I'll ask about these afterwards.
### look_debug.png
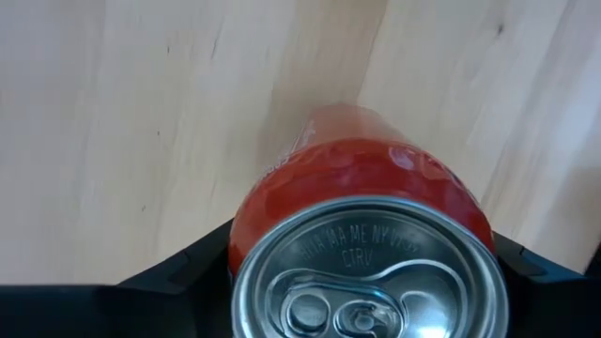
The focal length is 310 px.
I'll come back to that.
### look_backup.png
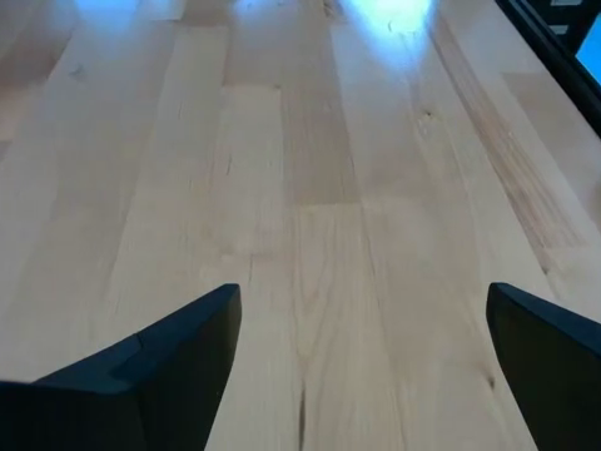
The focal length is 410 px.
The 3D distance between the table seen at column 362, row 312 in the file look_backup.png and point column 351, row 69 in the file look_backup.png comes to 224 millimeters.
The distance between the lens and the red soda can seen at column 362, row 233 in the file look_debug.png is 61 millimeters.
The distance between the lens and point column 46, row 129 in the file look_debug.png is 168 millimeters.
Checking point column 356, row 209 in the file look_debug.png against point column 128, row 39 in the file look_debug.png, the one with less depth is point column 356, row 209 in the file look_debug.png.
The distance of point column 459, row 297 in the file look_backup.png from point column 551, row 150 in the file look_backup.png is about 149 millimeters.
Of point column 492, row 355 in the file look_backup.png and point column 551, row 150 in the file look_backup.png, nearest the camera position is point column 492, row 355 in the file look_backup.png.
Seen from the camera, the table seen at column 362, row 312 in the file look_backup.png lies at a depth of 205 millimeters.
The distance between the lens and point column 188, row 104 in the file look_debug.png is 169 millimeters.
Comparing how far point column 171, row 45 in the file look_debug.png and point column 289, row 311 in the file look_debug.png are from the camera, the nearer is point column 289, row 311 in the file look_debug.png.
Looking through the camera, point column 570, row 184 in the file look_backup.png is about 259 millimeters away.
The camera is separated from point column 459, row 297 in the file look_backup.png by 209 millimeters.
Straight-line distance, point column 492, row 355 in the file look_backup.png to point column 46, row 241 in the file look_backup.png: 247 millimeters.
